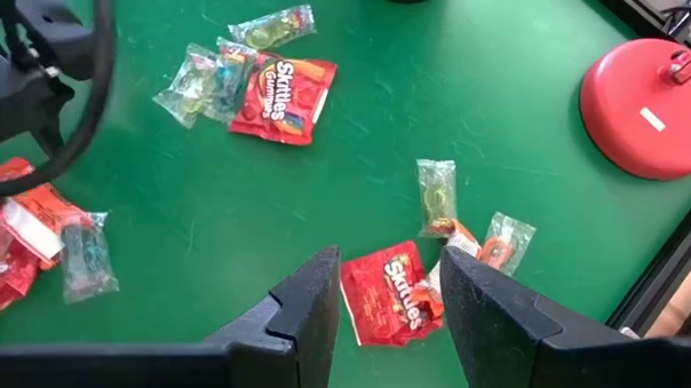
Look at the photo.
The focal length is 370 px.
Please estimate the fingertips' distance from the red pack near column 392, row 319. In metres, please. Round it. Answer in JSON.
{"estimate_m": 0.21}
